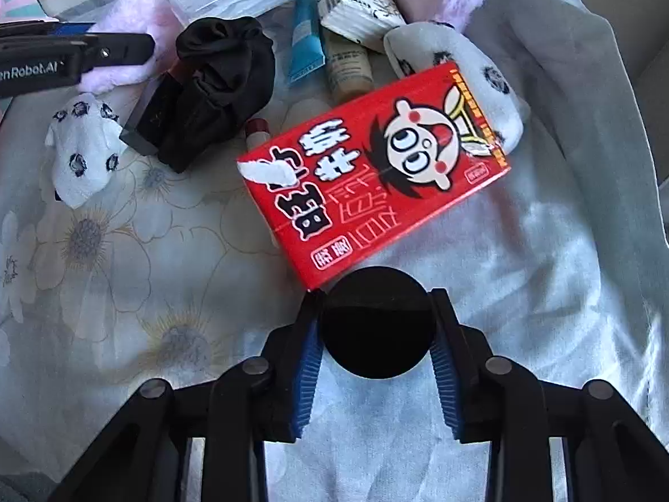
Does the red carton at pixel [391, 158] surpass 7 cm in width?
no

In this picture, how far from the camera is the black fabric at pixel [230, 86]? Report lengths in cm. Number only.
13.0

